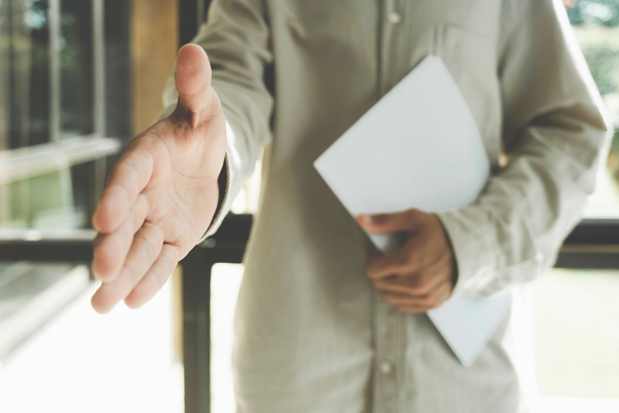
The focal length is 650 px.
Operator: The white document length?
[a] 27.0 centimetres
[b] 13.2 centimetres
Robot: [a] 27.0 centimetres
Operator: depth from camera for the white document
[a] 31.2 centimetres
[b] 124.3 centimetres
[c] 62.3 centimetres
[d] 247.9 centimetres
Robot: [c] 62.3 centimetres
